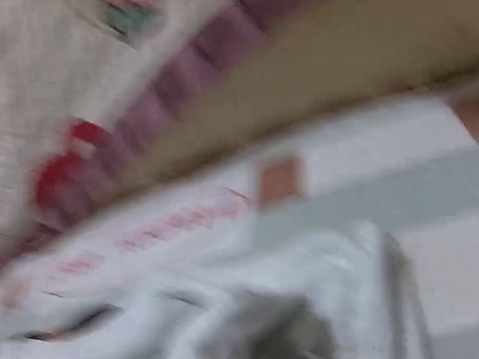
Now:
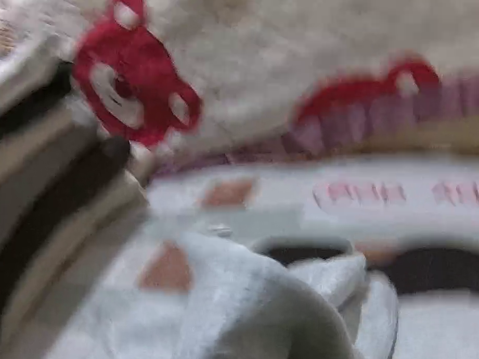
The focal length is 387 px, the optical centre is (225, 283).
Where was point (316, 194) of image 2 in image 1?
[51, 278]
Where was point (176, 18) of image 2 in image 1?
out of view
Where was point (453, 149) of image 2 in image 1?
[154, 179]
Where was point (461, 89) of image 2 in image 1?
[122, 127]
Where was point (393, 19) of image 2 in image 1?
[41, 100]
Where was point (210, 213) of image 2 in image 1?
[2, 314]
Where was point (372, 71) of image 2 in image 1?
[52, 149]
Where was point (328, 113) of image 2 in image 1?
[52, 196]
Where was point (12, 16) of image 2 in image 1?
out of view
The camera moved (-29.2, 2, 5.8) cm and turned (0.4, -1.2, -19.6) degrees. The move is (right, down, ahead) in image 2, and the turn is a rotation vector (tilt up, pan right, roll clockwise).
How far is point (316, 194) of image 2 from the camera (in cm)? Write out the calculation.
Same point in image 1: (51, 278)
Lens distortion: too large to triangulate
Depth ≈ 39.8 cm
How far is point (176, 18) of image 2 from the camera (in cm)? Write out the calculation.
Same point in image 1: out of view, so can't triangulate
Depth ≈ 40.0 cm
